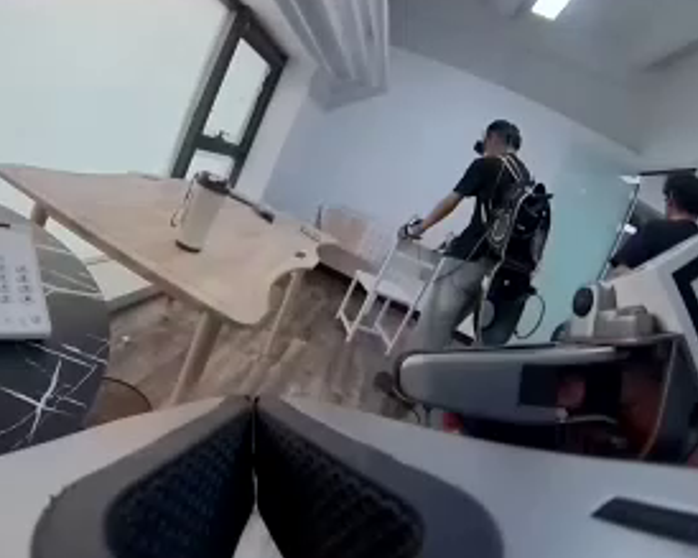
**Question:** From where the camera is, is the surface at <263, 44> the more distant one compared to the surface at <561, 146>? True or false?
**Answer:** False

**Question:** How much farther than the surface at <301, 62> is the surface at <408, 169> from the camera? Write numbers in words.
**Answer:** Three feet

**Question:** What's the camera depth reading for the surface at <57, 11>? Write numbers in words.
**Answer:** Three feet

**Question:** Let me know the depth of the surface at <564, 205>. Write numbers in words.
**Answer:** Twelve feet

